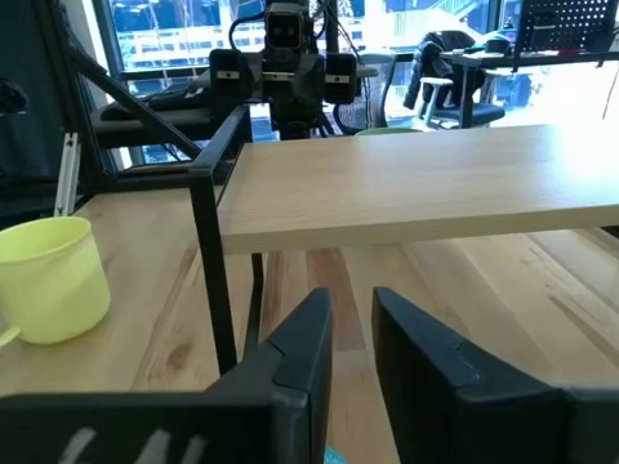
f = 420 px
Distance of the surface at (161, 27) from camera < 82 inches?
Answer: No
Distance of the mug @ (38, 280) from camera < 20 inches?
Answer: Yes
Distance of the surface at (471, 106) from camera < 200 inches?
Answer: Yes
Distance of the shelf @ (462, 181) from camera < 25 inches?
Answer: Yes
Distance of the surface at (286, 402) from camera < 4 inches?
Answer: Yes
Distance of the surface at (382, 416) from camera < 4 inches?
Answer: No
